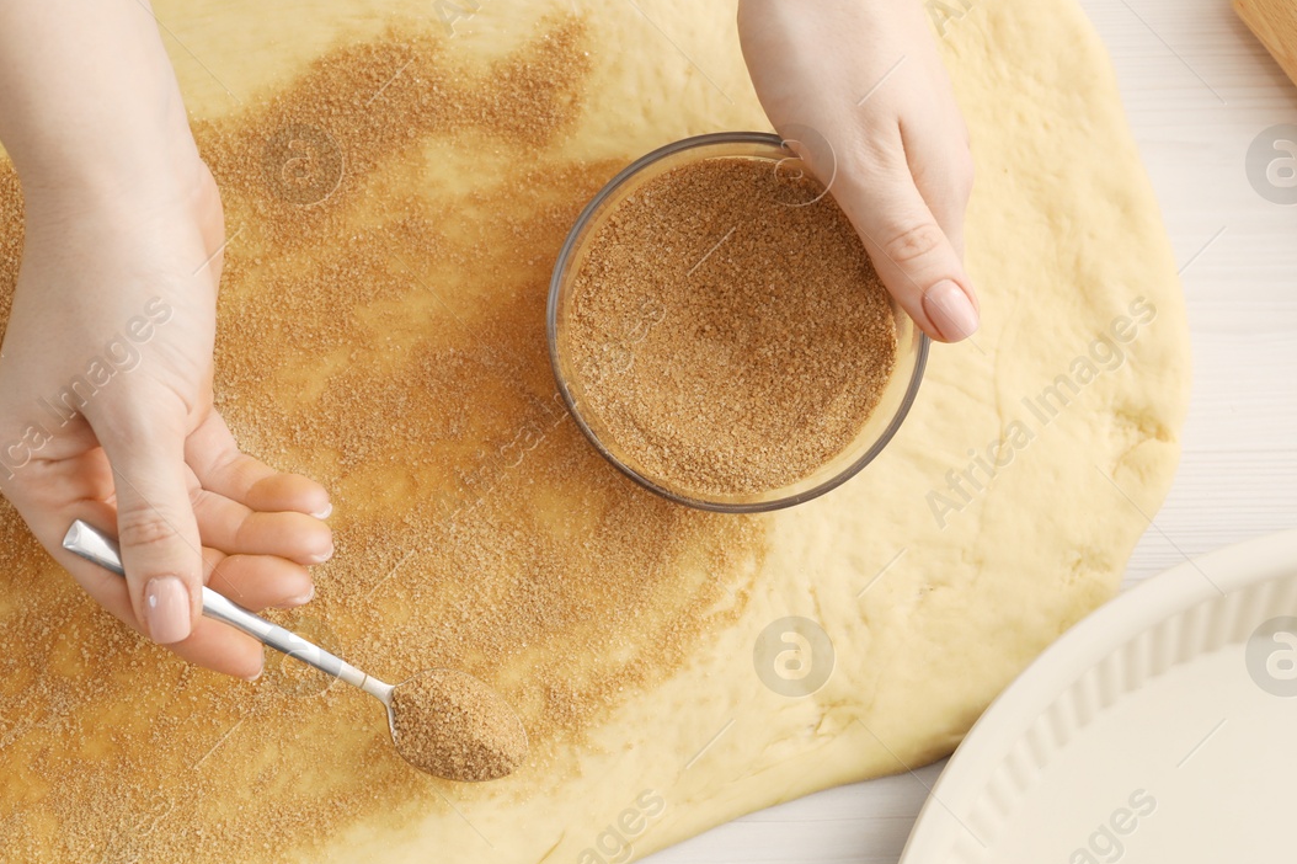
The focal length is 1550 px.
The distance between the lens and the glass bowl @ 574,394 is 42 centimetres.
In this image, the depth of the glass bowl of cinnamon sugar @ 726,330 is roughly 42 centimetres.
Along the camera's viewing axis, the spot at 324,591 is 44 centimetres out.
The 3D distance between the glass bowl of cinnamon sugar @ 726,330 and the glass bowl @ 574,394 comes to 5 centimetres.
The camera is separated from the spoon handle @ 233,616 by 41 centimetres.
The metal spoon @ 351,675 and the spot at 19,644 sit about 10 centimetres from each other.
